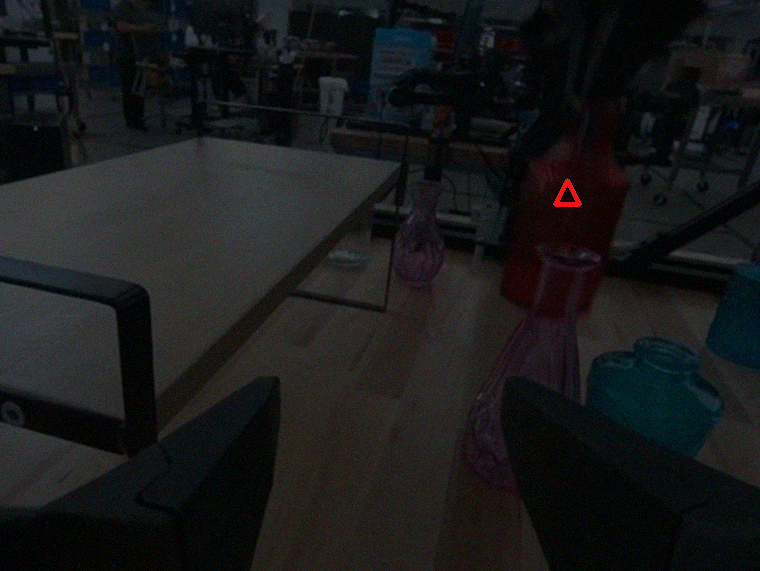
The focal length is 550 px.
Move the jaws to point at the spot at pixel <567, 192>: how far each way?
right 0.116 meters and up 0.011 meters
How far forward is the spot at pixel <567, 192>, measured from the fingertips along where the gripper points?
~0.223 meters
